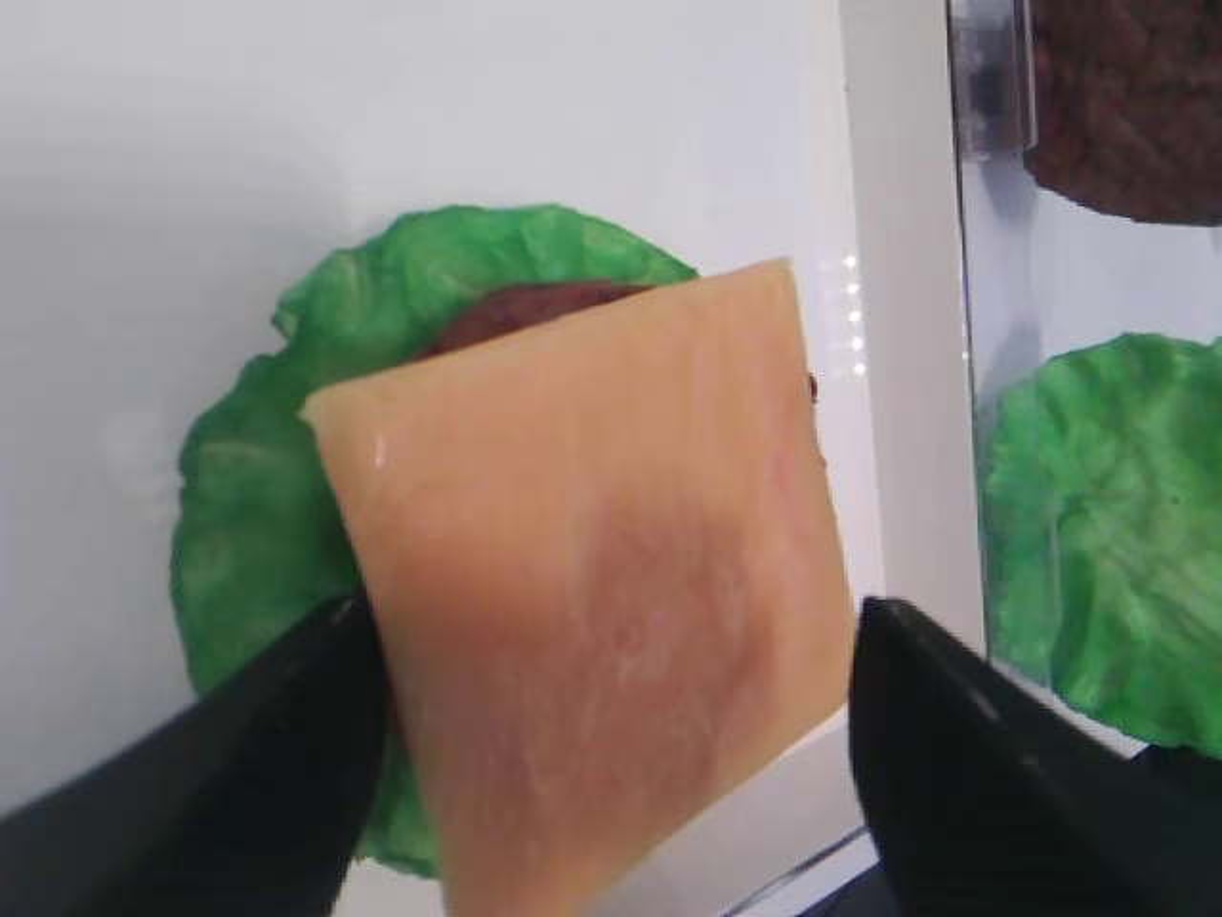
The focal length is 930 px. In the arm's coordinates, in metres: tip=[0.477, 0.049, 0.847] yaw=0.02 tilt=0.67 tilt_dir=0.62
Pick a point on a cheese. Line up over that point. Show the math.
Cheese: at (594, 633)
Spot straight below the gripper: (560, 610)
Gap right in the picture ≈ 0.006 m
Gap up in the picture ≈ -0.004 m
Picture right, in the arm's axes = (cos(yaw), sin(yaw)) = (cos(0.02), sin(0.02)) = (1.000, 0.020)
Picture up, in the arm's axes = (-sin(yaw), cos(yaw)) = (-0.020, 1.000)
Move = gap right × picture right + gap up × picture up = 0.006 × (1.000, 0.020) + (-0.004) × (-0.020, 1.000) = (0.006, -0.004) m
Target = tip + move = (0.477, 0.049) + (0.006, -0.004) = (0.483, 0.045) m
Distance to move = √(0.006² + (-0.004)²) = 0.007 m
Lined up before moving (within 0.02 m)? 0.007 < 0.02, so yes
